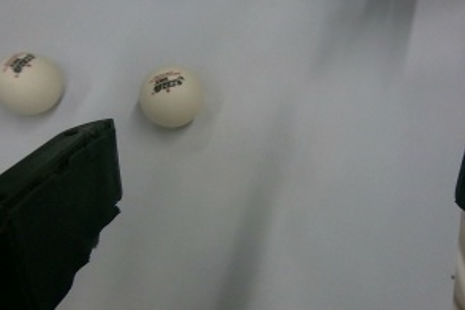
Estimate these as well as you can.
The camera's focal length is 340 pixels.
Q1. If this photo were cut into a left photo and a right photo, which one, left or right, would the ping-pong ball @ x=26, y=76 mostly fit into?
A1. Left.

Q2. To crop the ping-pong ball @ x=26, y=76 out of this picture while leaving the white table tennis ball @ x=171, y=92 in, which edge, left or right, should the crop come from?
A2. Left.

